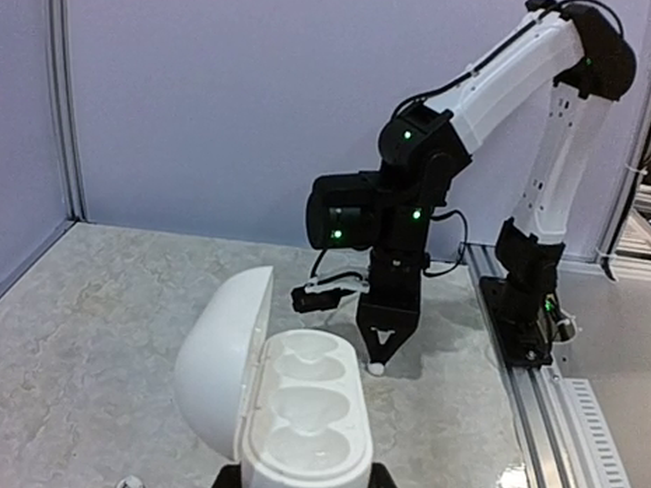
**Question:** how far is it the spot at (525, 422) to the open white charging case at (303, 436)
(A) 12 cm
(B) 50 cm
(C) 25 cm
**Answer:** (B)

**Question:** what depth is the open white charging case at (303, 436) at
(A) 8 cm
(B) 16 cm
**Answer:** (A)

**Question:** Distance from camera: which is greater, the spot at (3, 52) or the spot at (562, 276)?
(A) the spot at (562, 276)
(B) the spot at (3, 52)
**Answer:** (A)

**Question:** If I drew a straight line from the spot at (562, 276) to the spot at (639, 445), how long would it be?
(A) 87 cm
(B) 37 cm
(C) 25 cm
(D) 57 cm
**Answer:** (B)

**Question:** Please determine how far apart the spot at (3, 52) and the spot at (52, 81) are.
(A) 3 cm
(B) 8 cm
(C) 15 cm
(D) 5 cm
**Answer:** (C)

